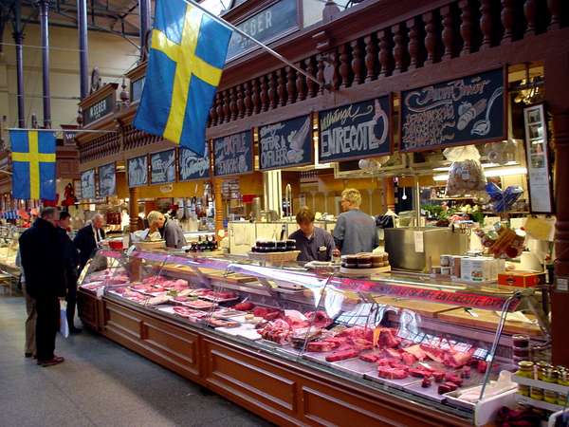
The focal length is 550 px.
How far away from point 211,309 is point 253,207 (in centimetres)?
444

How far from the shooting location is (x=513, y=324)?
133 inches

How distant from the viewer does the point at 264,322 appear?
5105mm

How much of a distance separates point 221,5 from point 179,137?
11.6 feet

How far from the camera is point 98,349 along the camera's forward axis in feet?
23.8

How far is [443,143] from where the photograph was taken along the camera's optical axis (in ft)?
13.3

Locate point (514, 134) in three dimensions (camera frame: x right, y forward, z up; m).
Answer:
(1.75, 4.20, 0.60)

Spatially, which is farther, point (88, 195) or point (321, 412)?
point (88, 195)

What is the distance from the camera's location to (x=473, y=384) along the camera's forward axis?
327 centimetres

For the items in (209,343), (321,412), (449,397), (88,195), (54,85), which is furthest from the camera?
(54,85)

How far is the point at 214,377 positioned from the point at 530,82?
3571mm

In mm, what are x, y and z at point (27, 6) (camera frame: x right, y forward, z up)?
(-11182, 24141, 9032)

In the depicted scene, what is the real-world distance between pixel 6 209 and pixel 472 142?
27.9 meters

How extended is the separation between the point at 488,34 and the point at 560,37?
1.91 ft

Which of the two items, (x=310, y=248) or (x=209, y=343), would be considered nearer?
(x=209, y=343)

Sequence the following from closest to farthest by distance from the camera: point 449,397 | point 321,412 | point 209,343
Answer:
point 449,397 → point 321,412 → point 209,343

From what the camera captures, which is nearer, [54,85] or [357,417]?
[357,417]

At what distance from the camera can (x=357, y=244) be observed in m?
6.45

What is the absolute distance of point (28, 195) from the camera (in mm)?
11266

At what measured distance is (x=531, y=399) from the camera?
2.73 m

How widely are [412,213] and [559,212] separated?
5.97 m

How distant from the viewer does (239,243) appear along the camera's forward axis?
8.97 metres

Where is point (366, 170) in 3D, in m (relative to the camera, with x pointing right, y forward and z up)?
(1.16, 7.82, 0.61)
